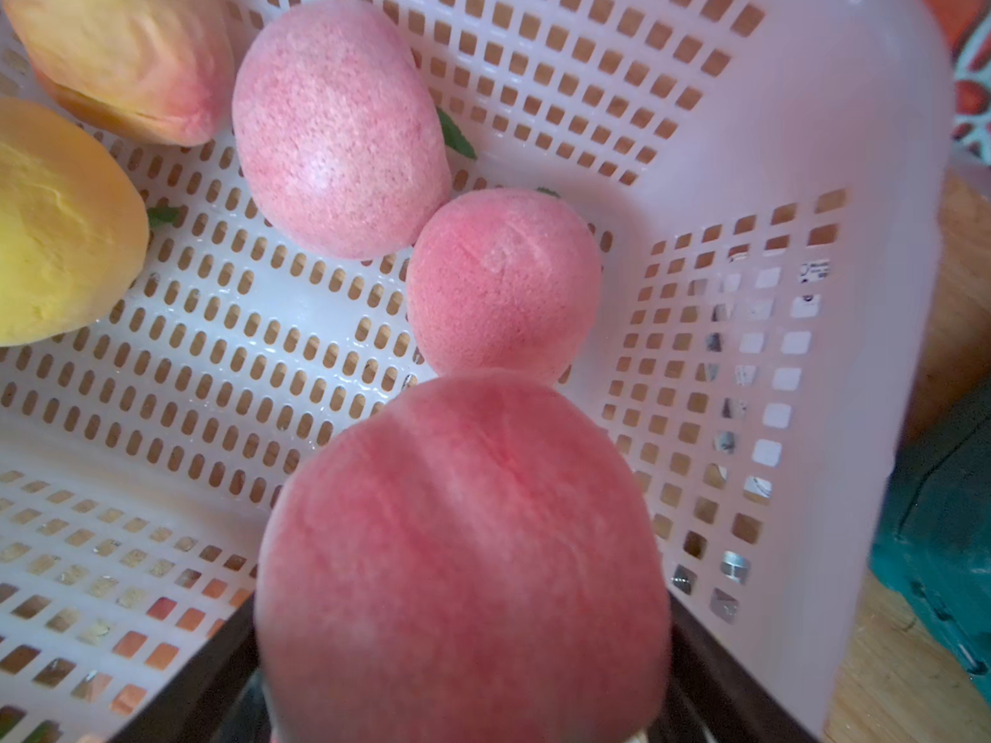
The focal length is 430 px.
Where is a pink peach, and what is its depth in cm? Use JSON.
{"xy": [462, 616], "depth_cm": 6.5}
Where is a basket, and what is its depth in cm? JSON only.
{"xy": [729, 113], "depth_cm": 15.4}
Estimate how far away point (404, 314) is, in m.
0.206
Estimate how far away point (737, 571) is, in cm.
12.2
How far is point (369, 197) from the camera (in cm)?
14.6
